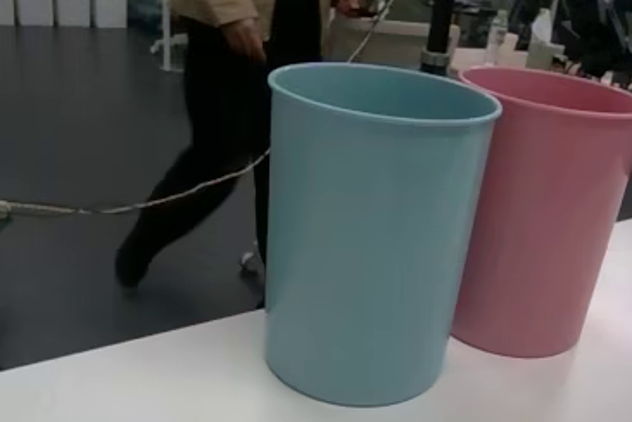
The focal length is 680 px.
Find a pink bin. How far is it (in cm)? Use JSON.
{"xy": [544, 210], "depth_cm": 53.4}
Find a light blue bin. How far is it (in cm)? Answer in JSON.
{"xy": [373, 229], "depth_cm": 44.1}
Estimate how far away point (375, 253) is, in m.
0.45
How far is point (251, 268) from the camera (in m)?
2.41
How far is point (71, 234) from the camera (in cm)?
261.0
